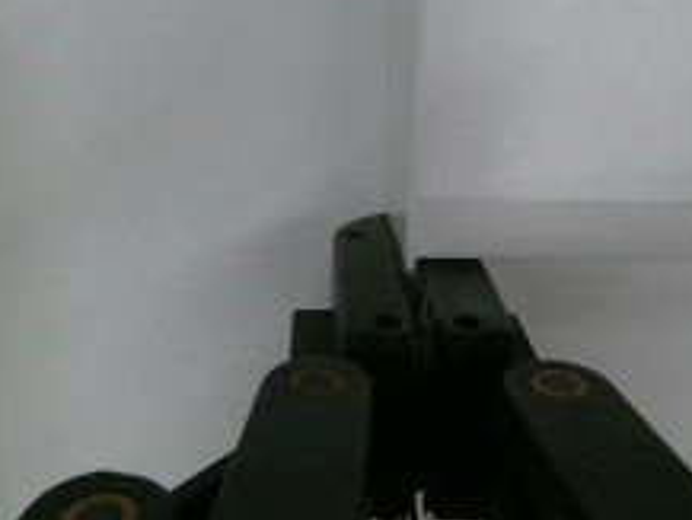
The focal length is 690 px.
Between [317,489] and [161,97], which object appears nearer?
[317,489]

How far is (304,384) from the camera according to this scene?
7.4cm

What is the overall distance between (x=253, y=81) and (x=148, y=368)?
74 millimetres

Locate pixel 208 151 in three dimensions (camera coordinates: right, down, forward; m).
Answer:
(-0.030, -0.024, 0.149)

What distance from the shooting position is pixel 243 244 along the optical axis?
0.16 m

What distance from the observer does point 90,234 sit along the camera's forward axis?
0.16 m

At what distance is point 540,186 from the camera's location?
5.97 inches

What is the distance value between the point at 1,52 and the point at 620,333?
0.15 meters

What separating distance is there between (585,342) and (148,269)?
10.5cm

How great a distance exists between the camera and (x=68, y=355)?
6.61 inches

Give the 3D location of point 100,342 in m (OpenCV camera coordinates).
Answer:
(-0.059, 0.020, 0.167)

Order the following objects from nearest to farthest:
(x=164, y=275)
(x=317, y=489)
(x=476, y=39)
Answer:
1. (x=317, y=489)
2. (x=476, y=39)
3. (x=164, y=275)

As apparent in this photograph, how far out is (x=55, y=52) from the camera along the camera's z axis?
5.52 inches

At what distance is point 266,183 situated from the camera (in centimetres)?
15.2

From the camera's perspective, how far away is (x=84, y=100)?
0.14 meters

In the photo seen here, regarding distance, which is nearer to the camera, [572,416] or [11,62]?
[572,416]

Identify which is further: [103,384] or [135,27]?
[103,384]

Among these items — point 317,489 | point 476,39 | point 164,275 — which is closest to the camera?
point 317,489

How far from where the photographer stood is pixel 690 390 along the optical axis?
170 millimetres

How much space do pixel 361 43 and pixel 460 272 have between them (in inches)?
2.45

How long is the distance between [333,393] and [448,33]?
9.0cm

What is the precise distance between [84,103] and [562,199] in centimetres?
10.5

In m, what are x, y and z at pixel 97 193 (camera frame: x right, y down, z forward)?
(-0.056, -0.015, 0.154)
